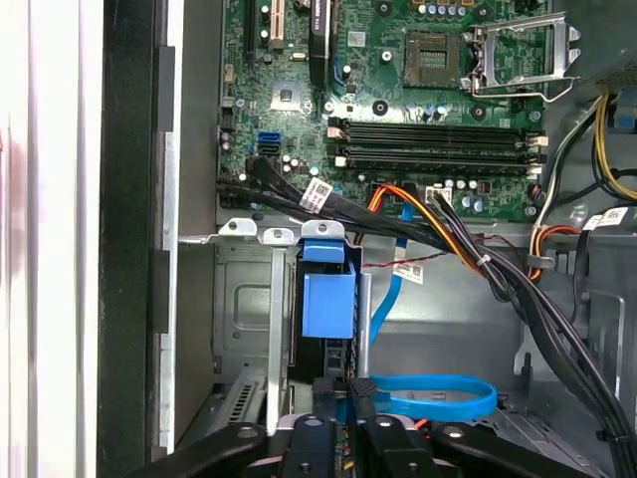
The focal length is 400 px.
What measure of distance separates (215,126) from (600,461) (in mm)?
325

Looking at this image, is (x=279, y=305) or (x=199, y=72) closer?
(x=279, y=305)

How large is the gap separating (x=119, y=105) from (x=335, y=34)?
157 millimetres

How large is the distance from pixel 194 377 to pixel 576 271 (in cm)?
24.6

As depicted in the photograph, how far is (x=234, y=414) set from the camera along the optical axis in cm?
25.1

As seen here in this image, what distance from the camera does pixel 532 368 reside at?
26.3cm

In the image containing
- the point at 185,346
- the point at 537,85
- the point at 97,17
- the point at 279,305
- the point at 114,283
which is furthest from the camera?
the point at 97,17

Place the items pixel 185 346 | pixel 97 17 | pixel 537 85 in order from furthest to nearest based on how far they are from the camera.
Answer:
pixel 97 17, pixel 537 85, pixel 185 346

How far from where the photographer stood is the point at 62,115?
0.316 m

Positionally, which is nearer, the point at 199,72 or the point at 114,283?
the point at 114,283

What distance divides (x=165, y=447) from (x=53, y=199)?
0.255m

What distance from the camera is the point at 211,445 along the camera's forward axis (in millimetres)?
97

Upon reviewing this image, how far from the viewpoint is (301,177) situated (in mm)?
298

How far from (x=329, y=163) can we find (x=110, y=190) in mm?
182

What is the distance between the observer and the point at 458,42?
0.976 feet

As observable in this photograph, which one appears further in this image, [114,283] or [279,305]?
[279,305]

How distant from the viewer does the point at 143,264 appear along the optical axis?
0.144m

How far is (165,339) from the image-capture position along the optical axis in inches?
5.95

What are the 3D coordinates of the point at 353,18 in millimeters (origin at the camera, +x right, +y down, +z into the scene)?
(29, -171, 298)

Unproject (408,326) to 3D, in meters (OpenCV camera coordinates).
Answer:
(0.075, 0.067, 0.322)

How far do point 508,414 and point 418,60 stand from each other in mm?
280

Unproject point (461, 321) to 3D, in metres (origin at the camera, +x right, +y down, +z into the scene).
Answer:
(0.119, 0.064, 0.322)

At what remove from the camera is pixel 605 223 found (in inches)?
9.08
